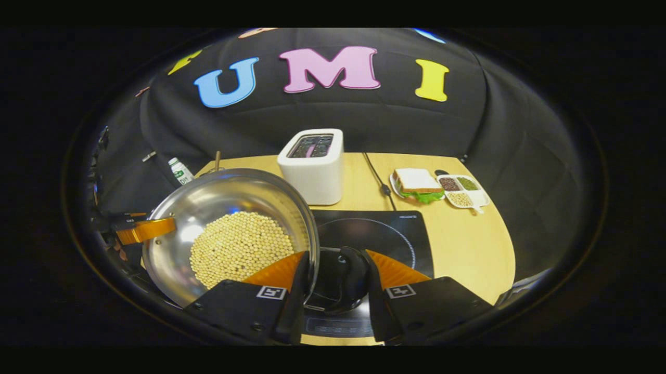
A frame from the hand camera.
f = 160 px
<question>From where the camera stands, is the white boxy toaster at column 312, row 166 or the point at column 305, row 191 closer?</question>
<answer>the white boxy toaster at column 312, row 166</answer>
<question>Need depth of the point at column 251, row 258 from the camera. Measure in mm.</question>
<answer>approx. 167 millimeters</answer>
<question>Let me know the depth of the point at column 423, row 118. Measure in mm.</question>
<answer>approx. 487 millimeters</answer>
<question>How much depth separates the point at column 280, row 251 from the point at column 417, row 158, in mm?</question>
<answer>approx. 333 millimeters</answer>
<question>The point at column 423, row 118 from the white boxy toaster at column 312, row 166, distance, in mm?</question>
<answer>approx. 573 millimeters</answer>
<question>In this picture, how far from the camera is the point at column 284, row 221, in mm?</question>
<answer>approx. 196 millimeters</answer>
